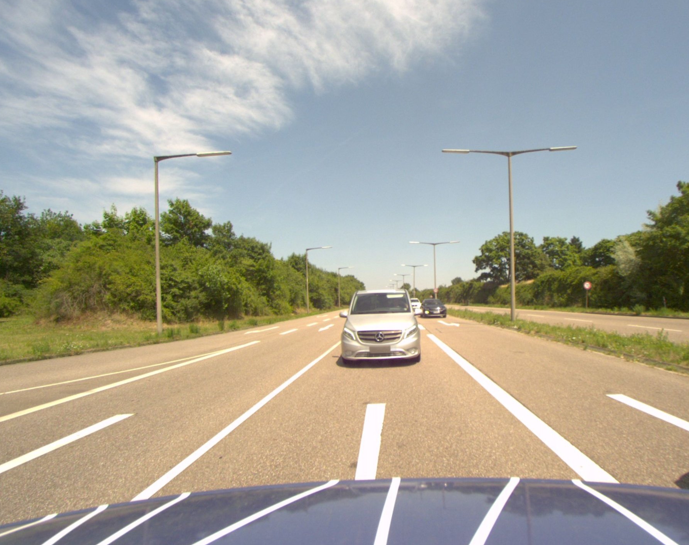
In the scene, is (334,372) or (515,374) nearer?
(515,374)

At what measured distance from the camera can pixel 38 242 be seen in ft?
179

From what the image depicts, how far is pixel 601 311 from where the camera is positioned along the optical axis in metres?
23.3

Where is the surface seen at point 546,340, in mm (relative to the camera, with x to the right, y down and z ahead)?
(6923, 2317, 10908)

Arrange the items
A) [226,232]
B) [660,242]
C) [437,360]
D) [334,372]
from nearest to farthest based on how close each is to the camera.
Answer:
[334,372] → [437,360] → [660,242] → [226,232]

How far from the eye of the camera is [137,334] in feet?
67.1

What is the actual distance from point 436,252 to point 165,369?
39.9 metres

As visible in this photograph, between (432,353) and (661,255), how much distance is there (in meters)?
23.3

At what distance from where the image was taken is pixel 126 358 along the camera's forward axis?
12901mm

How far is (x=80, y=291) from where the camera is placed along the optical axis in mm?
22840

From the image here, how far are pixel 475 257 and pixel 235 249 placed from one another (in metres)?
45.1

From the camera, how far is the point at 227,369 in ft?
31.5

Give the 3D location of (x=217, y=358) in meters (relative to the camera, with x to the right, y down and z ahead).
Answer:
(-3.99, 2.82, 11.92)

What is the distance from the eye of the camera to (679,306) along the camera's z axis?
20091mm

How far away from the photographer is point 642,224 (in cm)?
2513

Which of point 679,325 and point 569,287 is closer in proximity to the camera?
point 679,325

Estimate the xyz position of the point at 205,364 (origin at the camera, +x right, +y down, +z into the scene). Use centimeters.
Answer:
(-392, 272, 1078)

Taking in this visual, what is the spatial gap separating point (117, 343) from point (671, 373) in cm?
1811

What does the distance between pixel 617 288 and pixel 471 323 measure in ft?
56.4

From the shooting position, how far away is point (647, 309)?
22426 mm

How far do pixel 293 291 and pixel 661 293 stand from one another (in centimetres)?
3829

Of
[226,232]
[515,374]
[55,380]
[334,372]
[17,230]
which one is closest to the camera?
[515,374]

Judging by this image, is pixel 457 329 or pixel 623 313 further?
pixel 623 313
